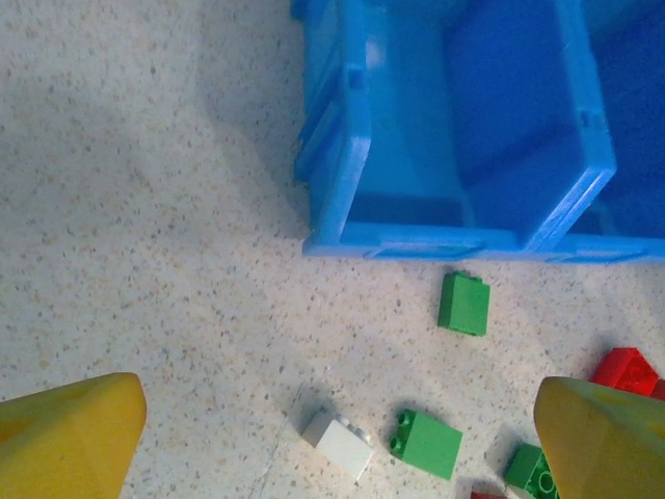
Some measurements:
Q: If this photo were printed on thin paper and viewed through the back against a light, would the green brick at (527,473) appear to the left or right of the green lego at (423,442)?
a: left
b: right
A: a: left
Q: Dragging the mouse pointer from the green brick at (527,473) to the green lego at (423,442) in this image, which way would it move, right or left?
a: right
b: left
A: b: left
